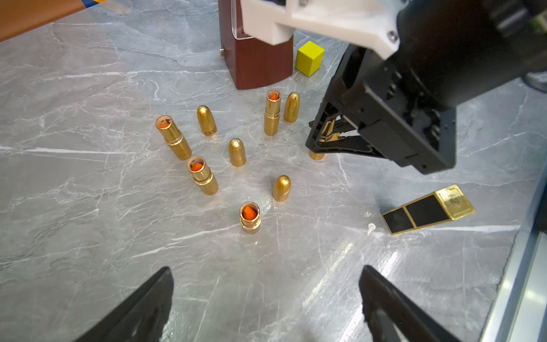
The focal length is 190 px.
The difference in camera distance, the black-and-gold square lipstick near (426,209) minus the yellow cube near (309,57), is -11.7 centimeters.
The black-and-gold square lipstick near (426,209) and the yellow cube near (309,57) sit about 23.0 centimeters from each other.
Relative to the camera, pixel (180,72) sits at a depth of 29.7 centimeters.
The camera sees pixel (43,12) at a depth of 35.3 centimeters.
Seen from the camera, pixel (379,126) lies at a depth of 9.4 centimeters.
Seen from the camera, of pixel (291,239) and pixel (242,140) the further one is pixel (242,140).
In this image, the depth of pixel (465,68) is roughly 8.1 centimeters.
